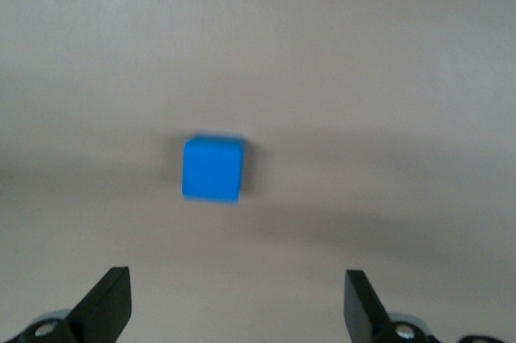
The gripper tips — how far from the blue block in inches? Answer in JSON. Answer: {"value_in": 6.6}
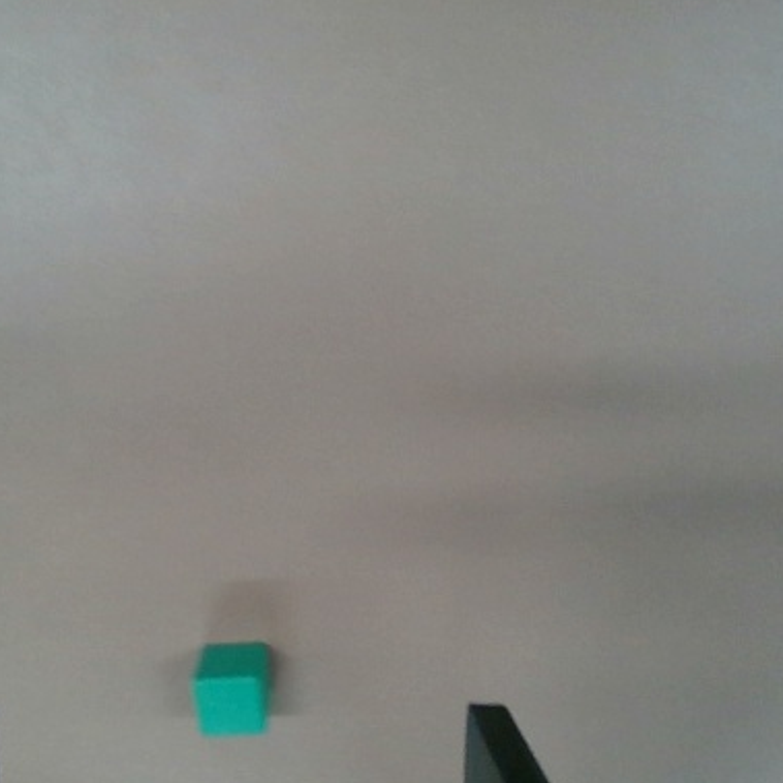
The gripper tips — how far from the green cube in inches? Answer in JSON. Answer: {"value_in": 17.6}
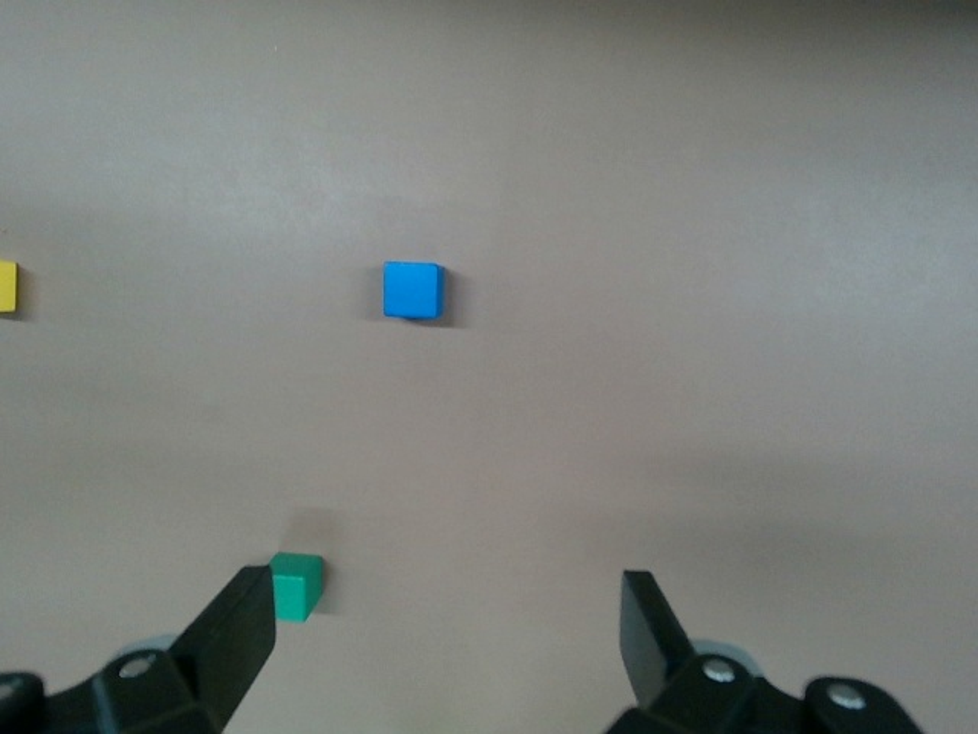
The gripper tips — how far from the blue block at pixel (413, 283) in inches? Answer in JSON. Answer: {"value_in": 16.2}
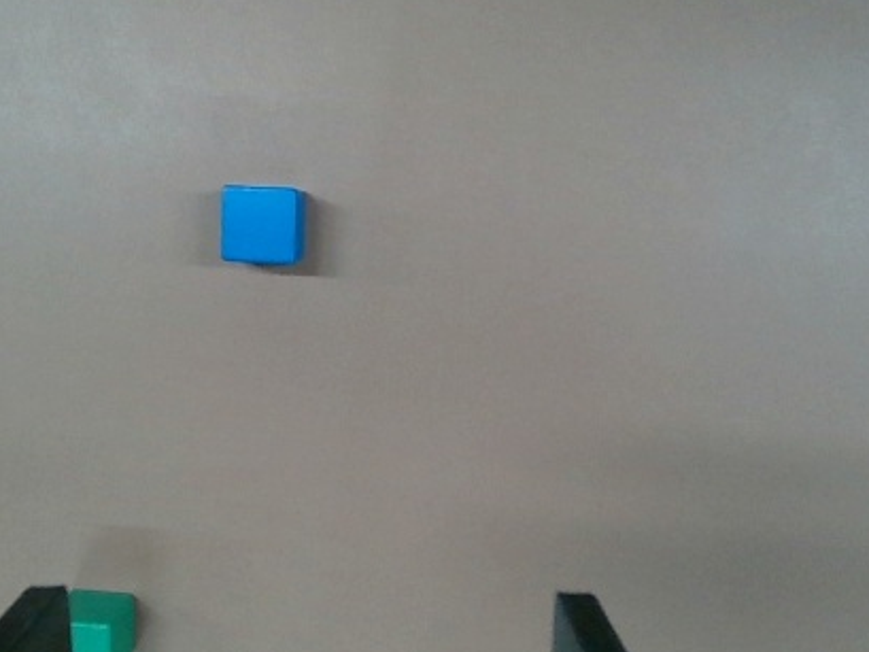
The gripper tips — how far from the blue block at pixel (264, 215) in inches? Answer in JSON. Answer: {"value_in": 16.1}
